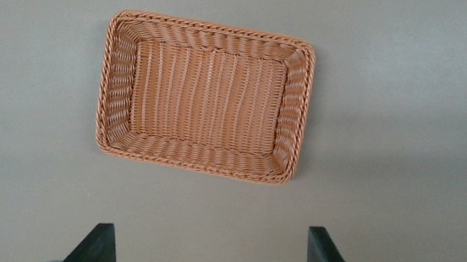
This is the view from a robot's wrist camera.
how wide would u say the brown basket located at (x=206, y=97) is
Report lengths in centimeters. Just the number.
24.6
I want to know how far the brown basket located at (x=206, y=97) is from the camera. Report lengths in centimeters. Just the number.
60.2
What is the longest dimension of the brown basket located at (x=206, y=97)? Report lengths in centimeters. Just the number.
34.5
